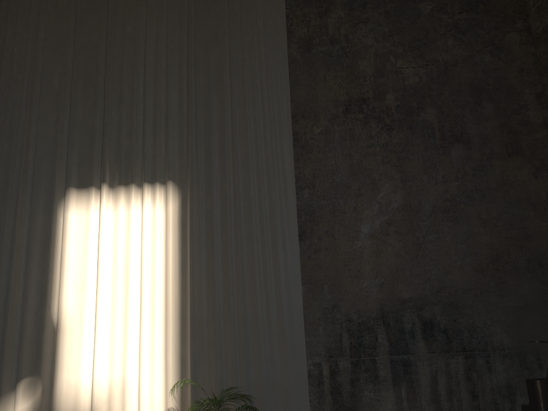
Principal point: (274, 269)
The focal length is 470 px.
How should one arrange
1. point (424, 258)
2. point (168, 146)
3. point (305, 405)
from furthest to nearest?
point (168, 146) → point (424, 258) → point (305, 405)

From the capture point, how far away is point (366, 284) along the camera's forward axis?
6.84 metres

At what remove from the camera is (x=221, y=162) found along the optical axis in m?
7.29

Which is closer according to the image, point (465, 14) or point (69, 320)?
point (69, 320)

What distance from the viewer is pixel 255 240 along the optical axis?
273 inches

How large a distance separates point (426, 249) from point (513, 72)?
10.7 feet

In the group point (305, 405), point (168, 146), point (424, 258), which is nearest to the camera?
point (305, 405)

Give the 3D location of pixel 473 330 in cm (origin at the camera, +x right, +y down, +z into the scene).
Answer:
(280, 86, 658)

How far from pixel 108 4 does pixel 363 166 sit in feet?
17.3

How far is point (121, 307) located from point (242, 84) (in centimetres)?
399

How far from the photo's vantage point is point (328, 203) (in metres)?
7.17

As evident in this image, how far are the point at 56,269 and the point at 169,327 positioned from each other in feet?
6.66

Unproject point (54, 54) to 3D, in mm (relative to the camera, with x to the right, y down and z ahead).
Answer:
(-3723, -3631, 7970)

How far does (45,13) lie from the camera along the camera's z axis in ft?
26.9

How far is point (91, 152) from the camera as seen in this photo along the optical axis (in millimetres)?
7461

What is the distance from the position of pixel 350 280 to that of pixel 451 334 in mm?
1589

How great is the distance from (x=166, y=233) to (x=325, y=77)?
143 inches

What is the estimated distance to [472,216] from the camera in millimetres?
6957

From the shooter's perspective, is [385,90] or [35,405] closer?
[35,405]

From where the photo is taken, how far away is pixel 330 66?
7.71m

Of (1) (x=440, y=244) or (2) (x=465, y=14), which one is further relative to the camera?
(2) (x=465, y=14)

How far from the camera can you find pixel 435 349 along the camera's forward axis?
6557mm

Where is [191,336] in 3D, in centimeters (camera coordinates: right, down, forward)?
(-115, 94, 660)
